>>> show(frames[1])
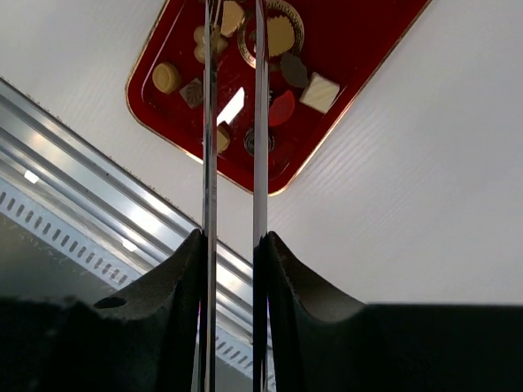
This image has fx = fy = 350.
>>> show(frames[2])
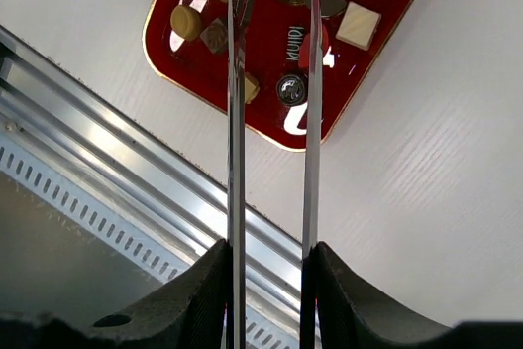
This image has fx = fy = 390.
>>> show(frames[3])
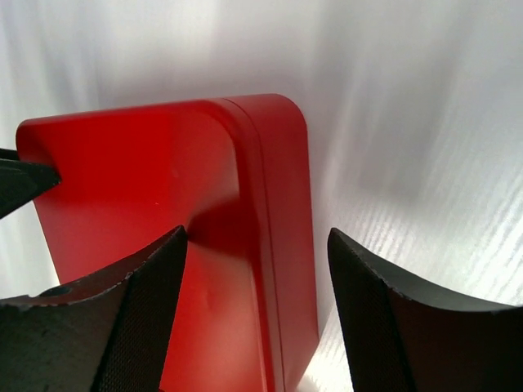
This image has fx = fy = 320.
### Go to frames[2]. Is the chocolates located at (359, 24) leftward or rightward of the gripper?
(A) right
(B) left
A

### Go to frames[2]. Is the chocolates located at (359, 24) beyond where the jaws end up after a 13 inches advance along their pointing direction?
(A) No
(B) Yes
A

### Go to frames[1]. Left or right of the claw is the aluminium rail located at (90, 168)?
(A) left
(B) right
A

